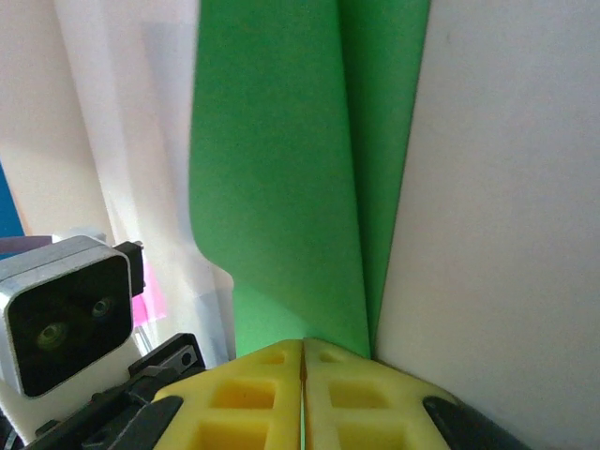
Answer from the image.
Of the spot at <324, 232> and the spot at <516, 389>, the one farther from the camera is the spot at <324, 232>.
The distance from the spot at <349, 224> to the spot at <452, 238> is 2 centimetres.
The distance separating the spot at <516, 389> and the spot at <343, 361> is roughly 3 centimetres.
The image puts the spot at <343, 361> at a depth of 8 centimetres.
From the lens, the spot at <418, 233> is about 6 centimetres away.
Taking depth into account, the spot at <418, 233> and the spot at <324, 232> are 2 centimetres apart.
